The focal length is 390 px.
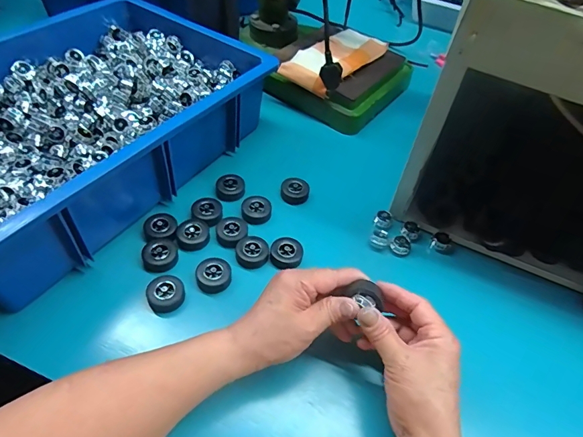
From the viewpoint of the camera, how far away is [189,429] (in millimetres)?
332

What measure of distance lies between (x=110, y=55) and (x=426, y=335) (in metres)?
0.604

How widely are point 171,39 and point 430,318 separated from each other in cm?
55.9

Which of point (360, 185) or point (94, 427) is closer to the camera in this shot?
point (94, 427)

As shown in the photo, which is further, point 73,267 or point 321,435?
point 73,267

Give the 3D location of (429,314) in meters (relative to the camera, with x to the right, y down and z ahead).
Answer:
(0.120, 0.083, 0.339)

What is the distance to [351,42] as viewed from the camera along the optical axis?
2.401 ft

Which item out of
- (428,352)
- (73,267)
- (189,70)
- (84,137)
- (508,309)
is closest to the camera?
(428,352)

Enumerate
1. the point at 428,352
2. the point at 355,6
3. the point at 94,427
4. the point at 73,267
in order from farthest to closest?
the point at 355,6 > the point at 73,267 > the point at 428,352 > the point at 94,427

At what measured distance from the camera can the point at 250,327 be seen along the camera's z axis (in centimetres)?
33.5

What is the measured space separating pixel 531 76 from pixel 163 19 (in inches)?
21.16

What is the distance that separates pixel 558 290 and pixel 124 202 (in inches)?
20.94

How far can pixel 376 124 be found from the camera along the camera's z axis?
66.1 cm

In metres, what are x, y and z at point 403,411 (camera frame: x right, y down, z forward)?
(0.086, 0.148, 0.300)

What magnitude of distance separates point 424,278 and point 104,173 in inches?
15.14

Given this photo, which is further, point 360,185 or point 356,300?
point 360,185

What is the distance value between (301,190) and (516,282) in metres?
0.293

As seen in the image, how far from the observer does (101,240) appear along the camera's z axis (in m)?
0.444

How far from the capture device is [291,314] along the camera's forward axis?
1.082ft

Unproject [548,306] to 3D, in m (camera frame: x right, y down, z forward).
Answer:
(0.308, 0.106, 0.468)

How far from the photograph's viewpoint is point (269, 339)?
0.328 meters

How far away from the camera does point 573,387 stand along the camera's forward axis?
1.388 ft

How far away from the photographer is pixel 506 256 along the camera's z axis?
0.489 metres
